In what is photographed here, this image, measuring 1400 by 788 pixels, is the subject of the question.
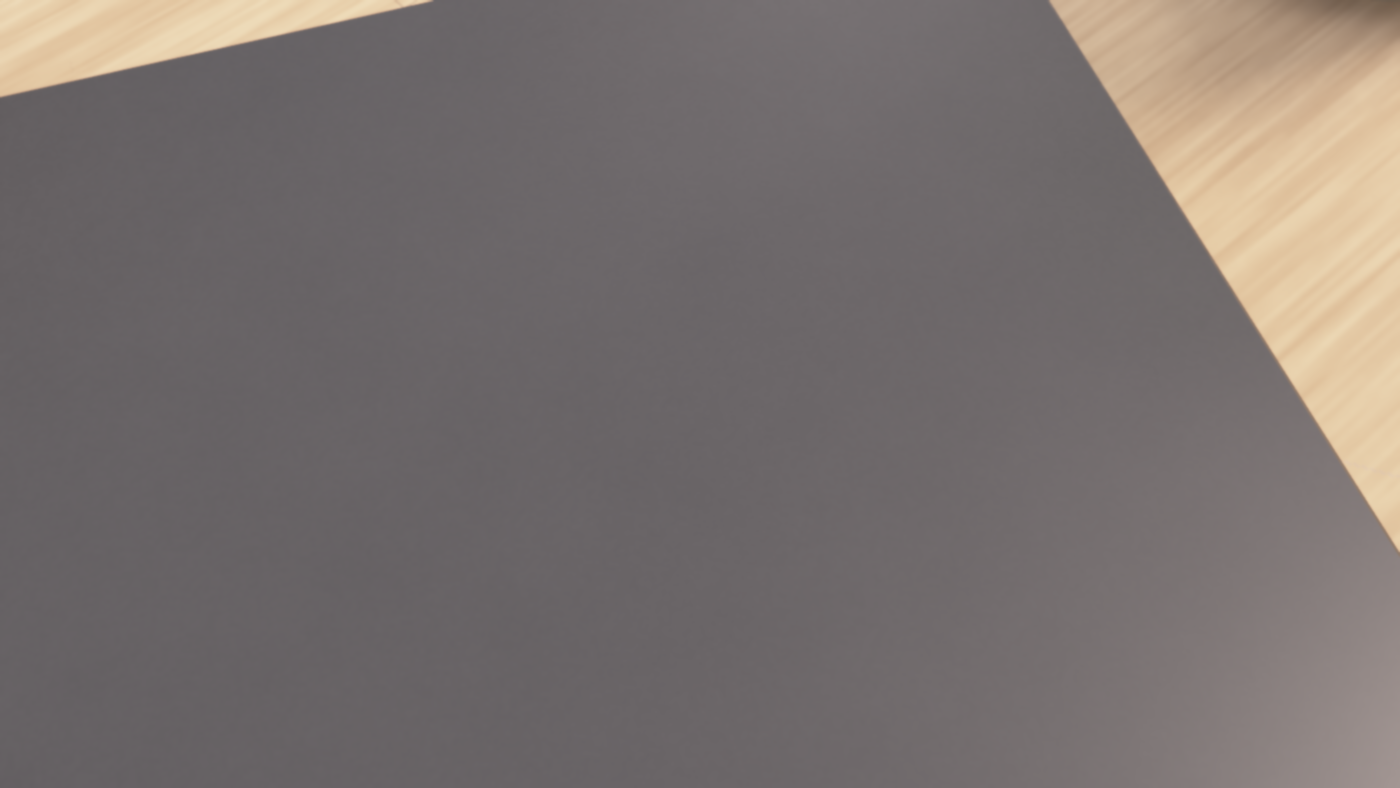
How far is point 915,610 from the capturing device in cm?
17.3

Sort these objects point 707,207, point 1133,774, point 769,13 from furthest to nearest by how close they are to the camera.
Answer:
1. point 769,13
2. point 707,207
3. point 1133,774

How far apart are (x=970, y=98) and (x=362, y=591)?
9.8cm

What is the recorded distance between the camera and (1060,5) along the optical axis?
0.899ft

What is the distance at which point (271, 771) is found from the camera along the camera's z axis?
0.541 ft

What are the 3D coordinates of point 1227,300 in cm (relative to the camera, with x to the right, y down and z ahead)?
(6.0, -1.1, 19.5)

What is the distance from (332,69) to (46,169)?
0.124 feet

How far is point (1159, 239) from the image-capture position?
200mm

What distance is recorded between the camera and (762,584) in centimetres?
17.5

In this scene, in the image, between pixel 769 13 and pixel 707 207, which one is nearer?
pixel 707 207

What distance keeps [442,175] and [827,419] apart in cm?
6.0

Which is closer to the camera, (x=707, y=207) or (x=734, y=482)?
(x=734, y=482)

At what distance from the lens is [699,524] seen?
18.0cm

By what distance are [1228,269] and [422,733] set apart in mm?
135

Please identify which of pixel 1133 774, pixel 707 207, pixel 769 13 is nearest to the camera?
pixel 1133 774

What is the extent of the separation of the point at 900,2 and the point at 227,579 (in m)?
0.115

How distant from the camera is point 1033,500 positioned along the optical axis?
0.590ft

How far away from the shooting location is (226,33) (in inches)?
10.94

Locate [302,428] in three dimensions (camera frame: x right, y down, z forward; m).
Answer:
(-0.044, 0.004, 0.189)

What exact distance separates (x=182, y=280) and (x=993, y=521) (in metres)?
0.098

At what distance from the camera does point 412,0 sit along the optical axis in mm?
281

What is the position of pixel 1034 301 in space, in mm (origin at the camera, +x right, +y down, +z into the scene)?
(38, -11, 196)

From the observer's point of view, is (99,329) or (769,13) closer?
(99,329)
